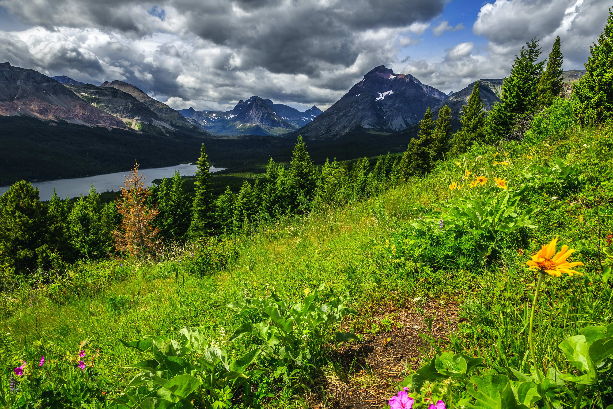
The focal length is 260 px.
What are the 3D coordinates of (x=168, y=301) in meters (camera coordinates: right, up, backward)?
(-1.70, -1.20, -3.26)

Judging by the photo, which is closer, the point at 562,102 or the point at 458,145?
the point at 562,102

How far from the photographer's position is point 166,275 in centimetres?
521

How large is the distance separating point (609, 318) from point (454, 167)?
6744mm

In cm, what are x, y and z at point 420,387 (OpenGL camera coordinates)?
(50, -81, -117)

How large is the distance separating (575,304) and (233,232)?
23.1 feet

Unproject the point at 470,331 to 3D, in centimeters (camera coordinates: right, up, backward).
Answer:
(105, -81, -169)

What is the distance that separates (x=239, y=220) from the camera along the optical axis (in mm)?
36156

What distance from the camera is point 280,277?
332cm

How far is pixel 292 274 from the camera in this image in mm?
3311

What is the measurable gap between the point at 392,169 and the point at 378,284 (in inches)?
2082

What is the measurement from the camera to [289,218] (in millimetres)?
6473

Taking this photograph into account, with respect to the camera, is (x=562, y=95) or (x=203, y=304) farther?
(x=562, y=95)

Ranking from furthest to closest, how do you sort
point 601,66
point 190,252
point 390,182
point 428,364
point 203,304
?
point 601,66 > point 390,182 > point 190,252 > point 203,304 > point 428,364

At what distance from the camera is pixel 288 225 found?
627 cm

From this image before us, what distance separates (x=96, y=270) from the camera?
661 centimetres

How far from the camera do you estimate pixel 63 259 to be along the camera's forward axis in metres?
24.9

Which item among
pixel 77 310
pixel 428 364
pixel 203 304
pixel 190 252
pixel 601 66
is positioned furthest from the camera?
pixel 601 66

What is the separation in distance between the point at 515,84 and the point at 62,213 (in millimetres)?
57304

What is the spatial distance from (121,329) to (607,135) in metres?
7.67

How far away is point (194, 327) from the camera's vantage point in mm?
2018

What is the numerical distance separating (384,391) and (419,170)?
32.7m

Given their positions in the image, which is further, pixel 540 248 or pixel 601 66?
pixel 601 66
